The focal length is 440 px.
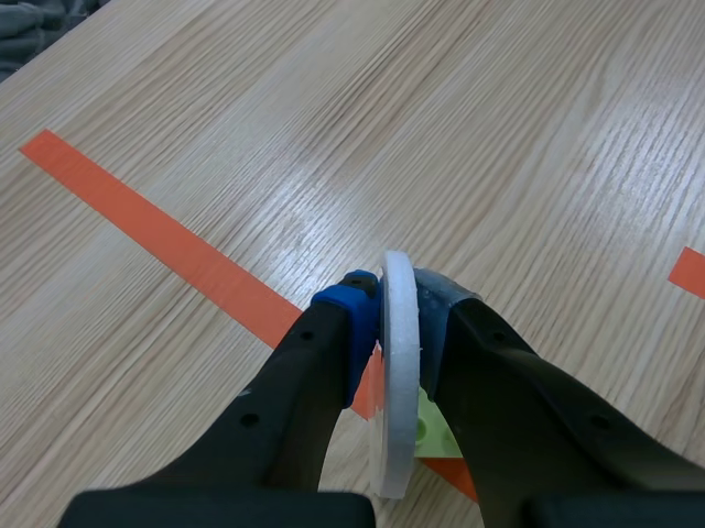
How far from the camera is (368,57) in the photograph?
0.25 m

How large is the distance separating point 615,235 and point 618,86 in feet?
0.29

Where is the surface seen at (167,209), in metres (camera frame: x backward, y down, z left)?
(-0.223, -0.032, 0.098)

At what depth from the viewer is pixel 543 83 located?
22.6 cm

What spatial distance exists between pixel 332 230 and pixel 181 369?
0.09 meters

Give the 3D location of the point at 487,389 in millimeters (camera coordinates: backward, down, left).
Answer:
(-88, 24, -27)

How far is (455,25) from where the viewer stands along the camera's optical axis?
251 mm

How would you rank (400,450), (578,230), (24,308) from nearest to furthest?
(400,450), (578,230), (24,308)

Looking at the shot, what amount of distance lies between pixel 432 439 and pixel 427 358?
0.06 meters

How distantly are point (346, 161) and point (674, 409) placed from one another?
17.5cm

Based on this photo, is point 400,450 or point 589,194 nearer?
point 400,450

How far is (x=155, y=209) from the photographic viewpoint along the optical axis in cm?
22.4

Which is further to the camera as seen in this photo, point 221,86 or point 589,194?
point 221,86

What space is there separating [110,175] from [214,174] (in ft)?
0.20

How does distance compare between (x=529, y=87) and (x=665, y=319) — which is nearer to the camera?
(x=665, y=319)

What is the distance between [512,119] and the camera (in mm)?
219

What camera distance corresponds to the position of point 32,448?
0.597 ft

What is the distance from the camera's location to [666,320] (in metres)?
0.17

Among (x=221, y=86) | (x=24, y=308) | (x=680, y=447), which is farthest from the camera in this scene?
(x=221, y=86)

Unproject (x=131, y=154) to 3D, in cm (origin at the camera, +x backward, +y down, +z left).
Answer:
(-24.3, -6.6, 12.7)

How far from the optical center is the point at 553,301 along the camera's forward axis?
0.18 meters

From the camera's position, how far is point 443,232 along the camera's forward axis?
19.8cm
